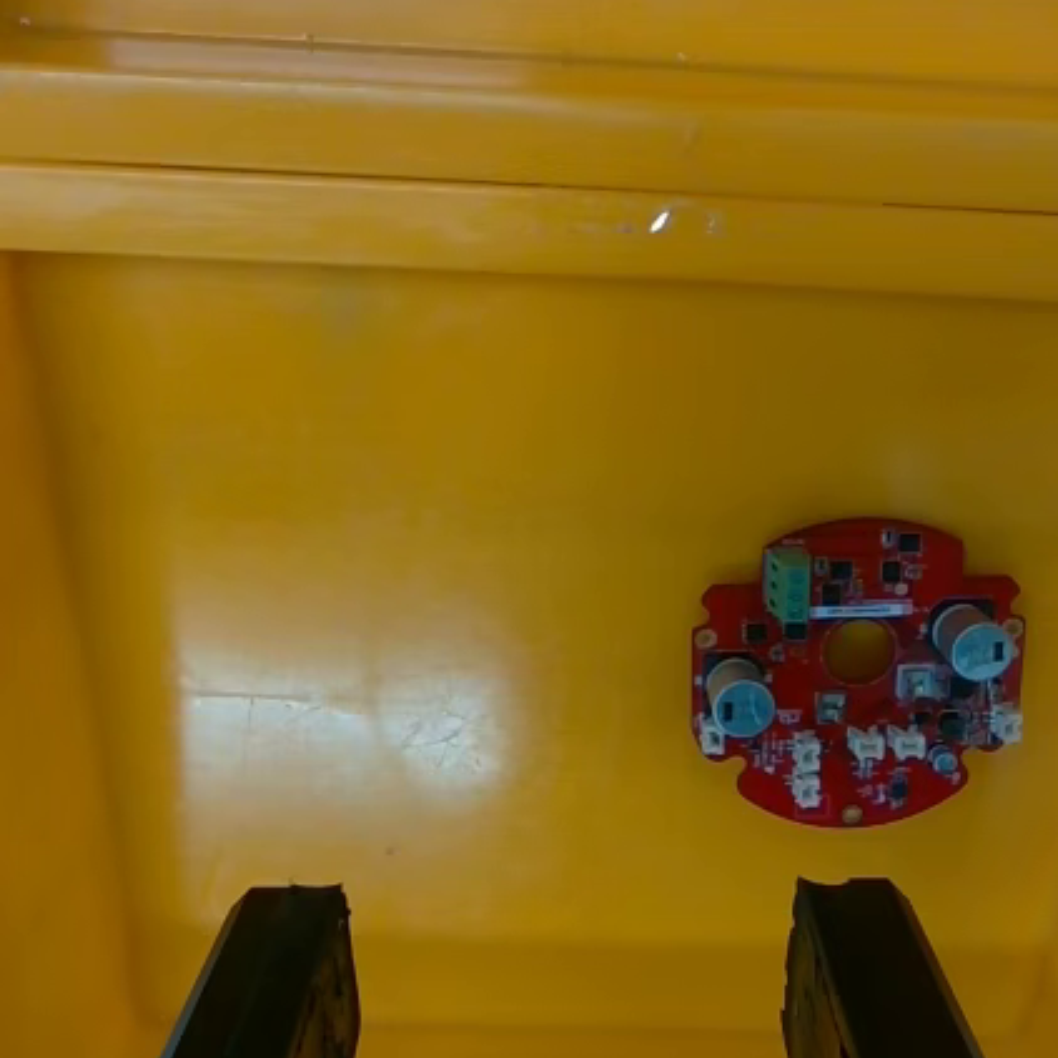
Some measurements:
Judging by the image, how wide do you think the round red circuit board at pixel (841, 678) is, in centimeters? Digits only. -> 9.0
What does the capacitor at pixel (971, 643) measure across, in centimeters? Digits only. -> 1.5
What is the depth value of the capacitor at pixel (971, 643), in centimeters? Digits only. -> 25.0
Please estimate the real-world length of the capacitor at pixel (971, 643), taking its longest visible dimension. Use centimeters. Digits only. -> 2.1
